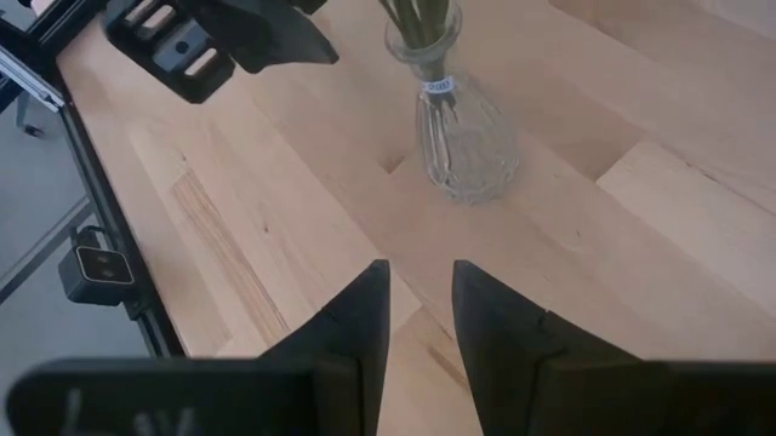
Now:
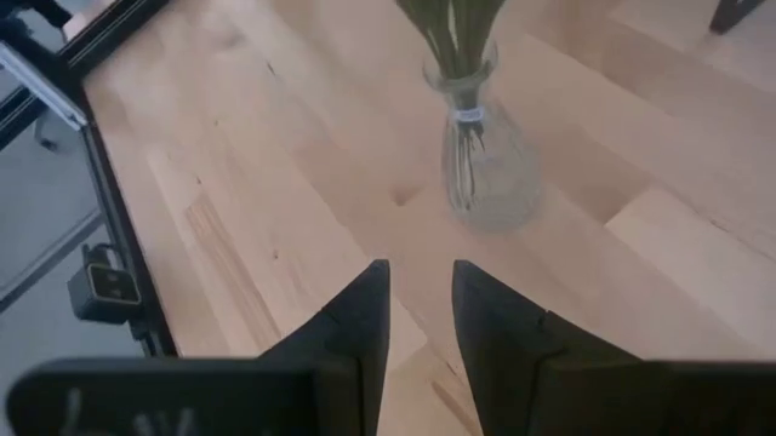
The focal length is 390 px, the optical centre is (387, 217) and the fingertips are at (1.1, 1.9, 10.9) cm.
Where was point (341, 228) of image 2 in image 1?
[330, 198]
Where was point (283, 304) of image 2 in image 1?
[274, 275]
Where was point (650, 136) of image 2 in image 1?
[640, 86]
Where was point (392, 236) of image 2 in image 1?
[383, 207]
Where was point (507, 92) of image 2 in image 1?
[480, 51]
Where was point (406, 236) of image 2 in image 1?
[397, 206]
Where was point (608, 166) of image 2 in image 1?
[598, 121]
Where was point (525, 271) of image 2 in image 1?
[516, 237]
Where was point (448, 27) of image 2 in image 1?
out of view
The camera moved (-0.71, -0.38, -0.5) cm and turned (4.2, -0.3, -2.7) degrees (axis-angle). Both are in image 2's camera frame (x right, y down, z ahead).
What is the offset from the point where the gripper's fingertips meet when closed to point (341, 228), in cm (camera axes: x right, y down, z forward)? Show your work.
Match in image 1: (330, 198)
Lens distortion: small, but the parallax is too slight for a reliable depth
Estimated depth: about 33.5 cm
Right of the camera = (x - centre x) * depth / focal length = (341 - 387) * 33.5 / 390 = -4.0 cm
Down from the camera = (y - centre y) * depth / focal length = (228 - 217) * 33.5 / 390 = 0.9 cm
Offset = (right, down, depth) - fingertips = (-4.0, 0.9, 33.5) - (1.1, 1.9, 10.9) = (-5.1, -1.0, 22.6) cm
Is that point where the fingertips would close? no
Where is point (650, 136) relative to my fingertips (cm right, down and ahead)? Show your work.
Match in image 1: (640, 86)
Lens distortion: small
Without the rotation = (640, 86) rotated by (-4.2, 0.3, 2.7) degrees = (643, 128)
Parallax in y = 128 - 136 = -8 px, too small to triangulate
Estimated depth: about 27.6 cm
Right of the camera: about 18.9 cm
Down from the camera: about -5.8 cm
Offset = (right, down, depth) - fingertips = (18.9, -5.8, 27.6) - (1.1, 1.9, 10.9) = (17.8, -7.7, 16.7) cm
Is that point where the fingertips would close? no
